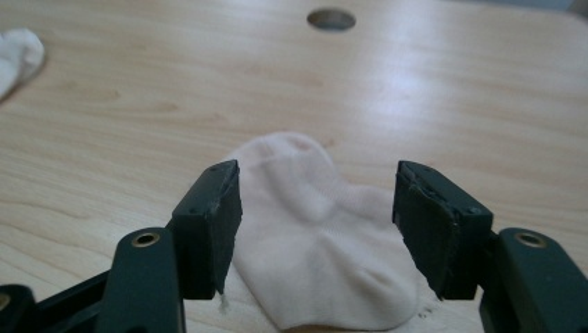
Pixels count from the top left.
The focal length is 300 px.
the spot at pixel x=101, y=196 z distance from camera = 7 inches
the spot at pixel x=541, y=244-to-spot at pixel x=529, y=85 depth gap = 8 inches
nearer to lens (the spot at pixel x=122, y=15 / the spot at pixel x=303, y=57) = The spot at pixel x=303, y=57
